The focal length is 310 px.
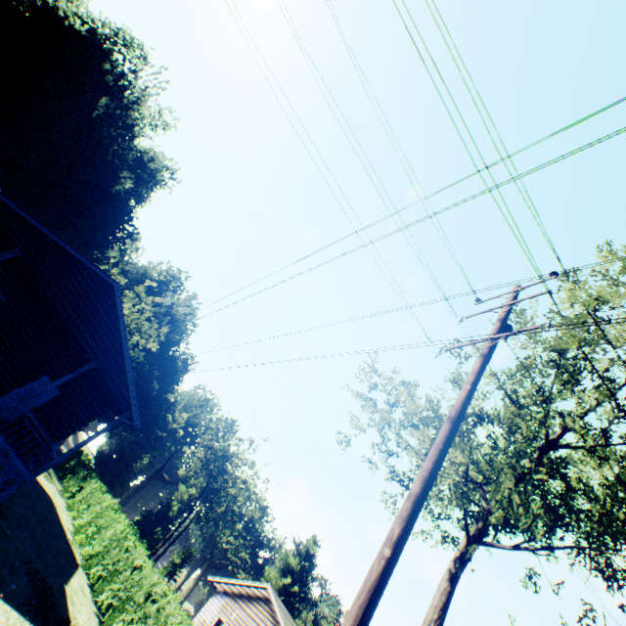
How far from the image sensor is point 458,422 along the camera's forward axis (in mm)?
5027

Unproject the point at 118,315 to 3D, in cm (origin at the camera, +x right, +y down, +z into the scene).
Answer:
(-813, 10, 1310)

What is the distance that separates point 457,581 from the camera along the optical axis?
35.5ft

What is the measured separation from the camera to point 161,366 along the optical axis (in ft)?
202

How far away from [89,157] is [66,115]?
16.1 feet

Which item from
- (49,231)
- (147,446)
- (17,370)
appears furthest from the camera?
(147,446)

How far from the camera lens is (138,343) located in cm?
5781

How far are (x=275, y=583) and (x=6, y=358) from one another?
64.1 meters

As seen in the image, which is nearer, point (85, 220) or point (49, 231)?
point (49, 231)

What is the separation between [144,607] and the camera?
40.0ft

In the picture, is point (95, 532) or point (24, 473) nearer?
point (24, 473)

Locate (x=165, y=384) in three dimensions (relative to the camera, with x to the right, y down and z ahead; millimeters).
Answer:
(-31893, 15576, 67812)

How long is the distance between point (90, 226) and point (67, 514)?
41.4 metres

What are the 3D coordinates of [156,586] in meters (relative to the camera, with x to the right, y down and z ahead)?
(-6.16, 10.79, 12.35)

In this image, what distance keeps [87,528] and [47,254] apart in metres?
17.7

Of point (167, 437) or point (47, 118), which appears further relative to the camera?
point (167, 437)

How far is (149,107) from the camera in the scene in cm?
5788

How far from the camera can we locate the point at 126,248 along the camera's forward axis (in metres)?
48.8

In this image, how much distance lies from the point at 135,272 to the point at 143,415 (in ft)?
115

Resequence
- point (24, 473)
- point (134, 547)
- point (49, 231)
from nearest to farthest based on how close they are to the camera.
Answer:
point (24, 473)
point (49, 231)
point (134, 547)

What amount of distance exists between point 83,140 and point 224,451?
4783 cm

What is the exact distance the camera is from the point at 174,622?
10.5 meters

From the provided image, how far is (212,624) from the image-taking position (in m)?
22.6
